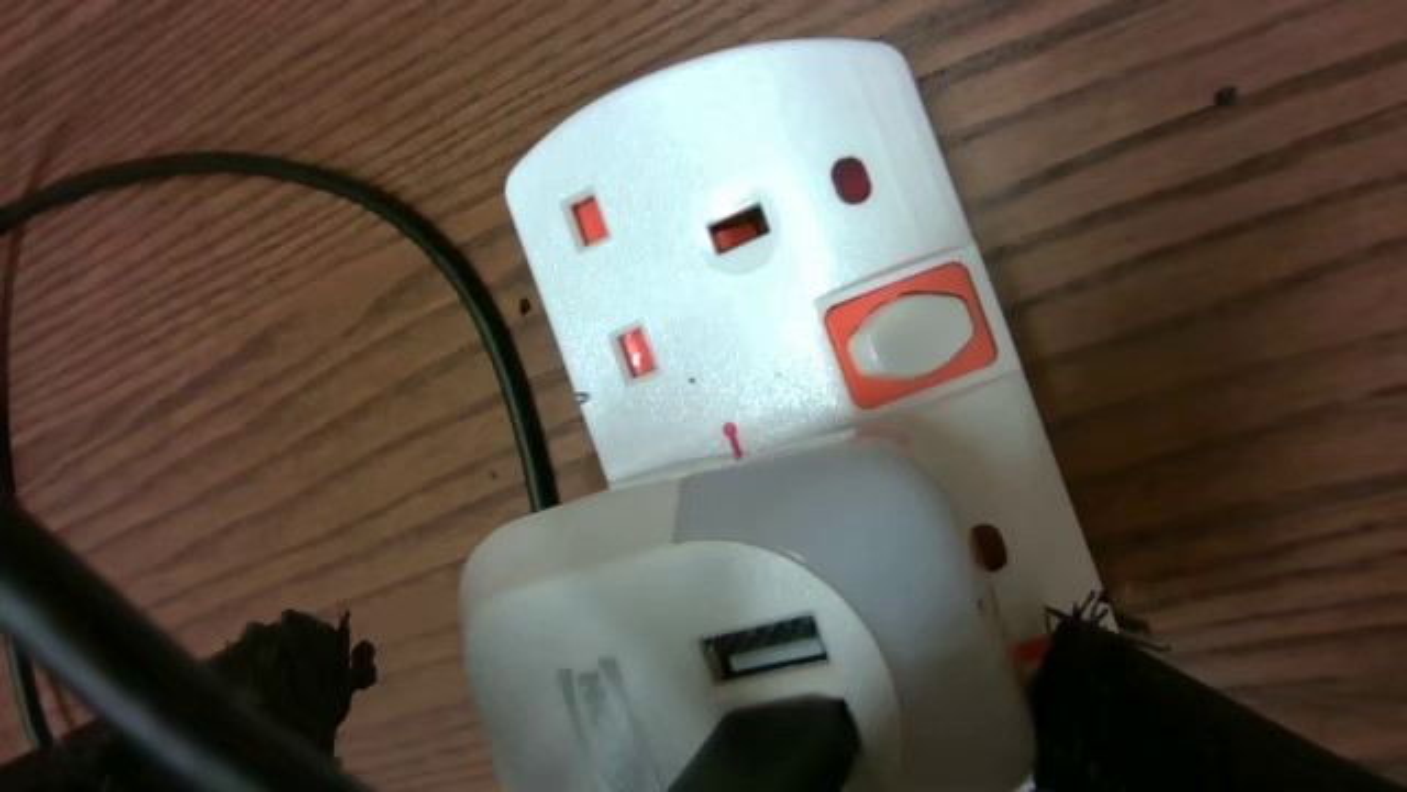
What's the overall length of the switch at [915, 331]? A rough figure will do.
roughly 18 mm
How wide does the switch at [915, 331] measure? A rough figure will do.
roughly 11 mm
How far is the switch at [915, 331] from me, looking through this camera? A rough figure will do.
roughly 100 mm
